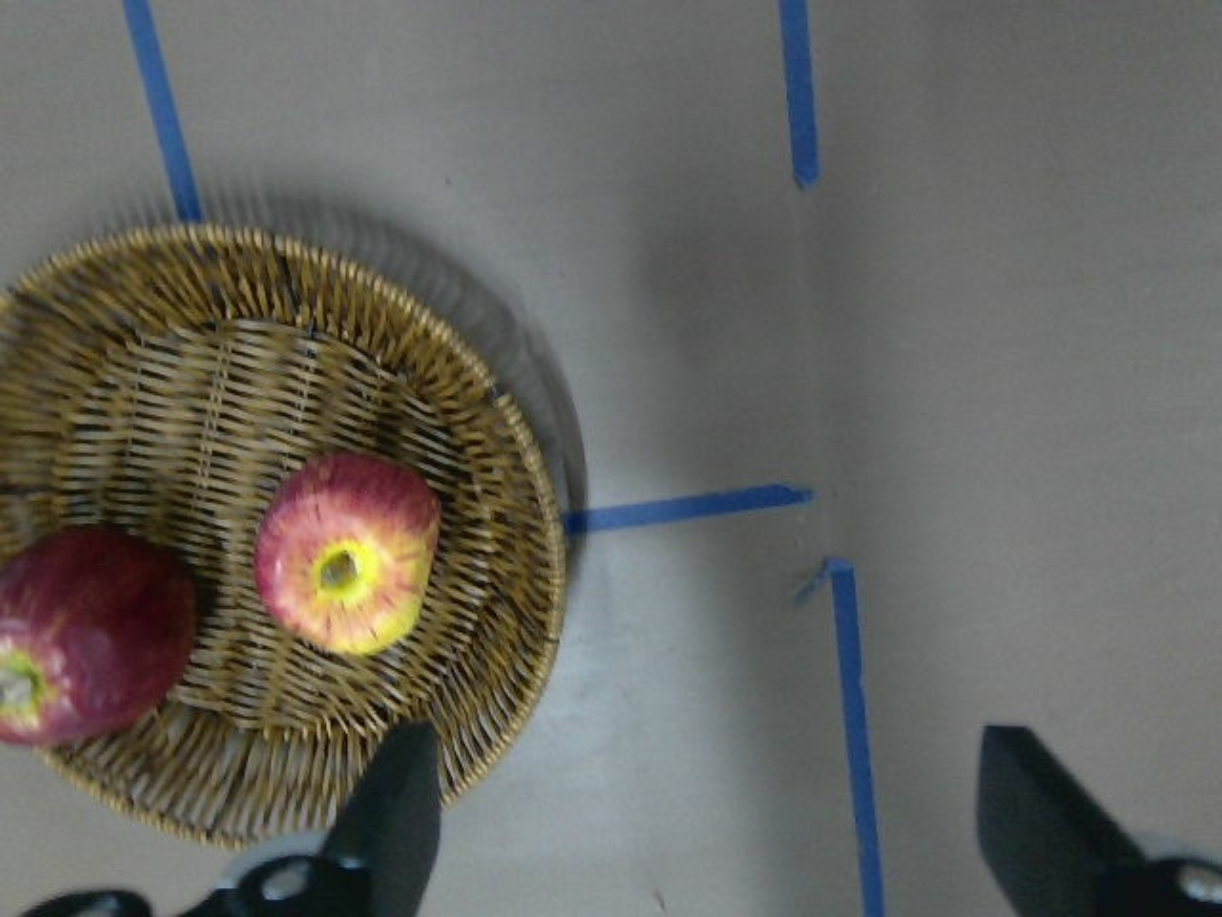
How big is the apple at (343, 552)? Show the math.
Real size ≈ 6.8 cm
Edge pixels: (321, 647), (367, 455)
Apparent size = √((367 - 321)² + (647 - 455)²) = 197 px
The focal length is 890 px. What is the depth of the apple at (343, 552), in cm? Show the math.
Depth = focal length · real size / apparent size = 890 · 6.8 / 197 = 30.7 cm
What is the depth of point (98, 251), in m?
0.309
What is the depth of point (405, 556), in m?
0.307
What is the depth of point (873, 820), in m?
0.412
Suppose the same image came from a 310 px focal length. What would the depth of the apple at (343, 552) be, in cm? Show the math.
Depth = focal length · real size / apparent size = 310 · 6.8 / 197 = 10.7 cm
